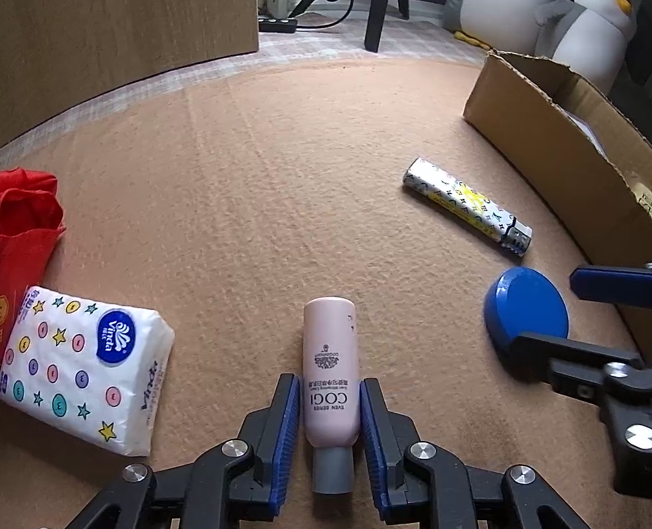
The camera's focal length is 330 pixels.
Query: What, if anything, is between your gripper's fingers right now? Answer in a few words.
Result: A pink tube with a grey cap
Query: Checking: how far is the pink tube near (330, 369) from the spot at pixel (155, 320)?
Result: 6.6 centimetres
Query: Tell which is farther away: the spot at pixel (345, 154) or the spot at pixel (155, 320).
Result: the spot at pixel (345, 154)
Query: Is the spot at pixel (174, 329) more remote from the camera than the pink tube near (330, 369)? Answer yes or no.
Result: yes
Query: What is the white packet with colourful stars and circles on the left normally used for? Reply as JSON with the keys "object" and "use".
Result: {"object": "tissue packet", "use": "wiping hands, face or surfaces"}
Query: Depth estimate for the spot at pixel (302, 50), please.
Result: 27.9 centimetres
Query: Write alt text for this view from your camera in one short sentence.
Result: A robot gripper surrounds a small pink tube on a brown surface, with a patterned packet, a printed cylinder and an open cardboard box nearby.
